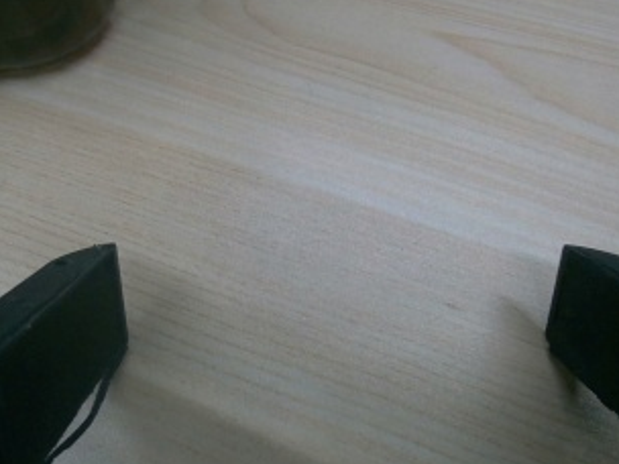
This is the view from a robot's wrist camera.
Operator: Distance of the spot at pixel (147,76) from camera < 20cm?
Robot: yes
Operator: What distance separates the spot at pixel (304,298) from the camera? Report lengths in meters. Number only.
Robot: 0.102
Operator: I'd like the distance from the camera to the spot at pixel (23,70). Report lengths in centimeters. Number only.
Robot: 13.3
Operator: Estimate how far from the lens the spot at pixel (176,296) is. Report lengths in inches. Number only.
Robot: 4.0
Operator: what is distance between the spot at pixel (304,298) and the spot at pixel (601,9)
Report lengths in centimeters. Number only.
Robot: 14.4
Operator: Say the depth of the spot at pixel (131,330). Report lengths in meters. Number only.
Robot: 0.098
